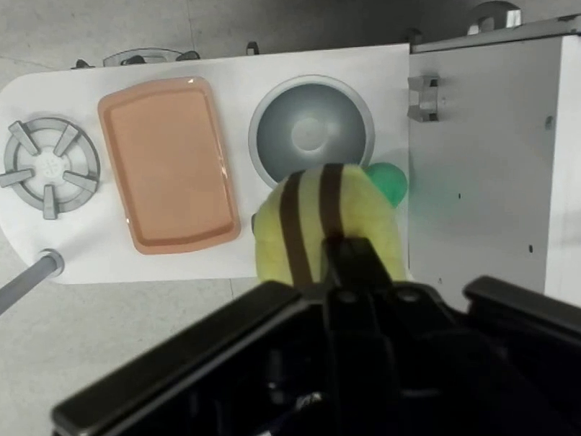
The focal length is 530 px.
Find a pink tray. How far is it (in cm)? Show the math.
Location: (170, 170)
Endpoints: (150, 82), (191, 252)
Apparent span = sqrt((191 - 150)^2 + (252 - 82)^2) = 175 px
Real span ≈ 23.1 cm
Distance = focal length * real span / apparent span = 530 * 23.1 / 175 = 70.0 cm
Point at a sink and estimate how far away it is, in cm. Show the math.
Location: (305, 105)
Endpoints: (248, 141), (369, 110)
Apparent span = sqrt((369 - 248)^2 + (141 - 110)^2) = 125 px
Real span ≈ 16.1 cm
Distance = focal length * real span / apparent span = 530 * 16.1 / 125 = 68.3 cm
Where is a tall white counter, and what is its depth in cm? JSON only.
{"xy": [484, 170], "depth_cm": 41.9}
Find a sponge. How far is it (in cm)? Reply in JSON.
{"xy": [316, 213], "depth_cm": 17.6}
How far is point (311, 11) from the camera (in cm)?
108.7
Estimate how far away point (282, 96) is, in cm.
68.9
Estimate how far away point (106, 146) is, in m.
0.695
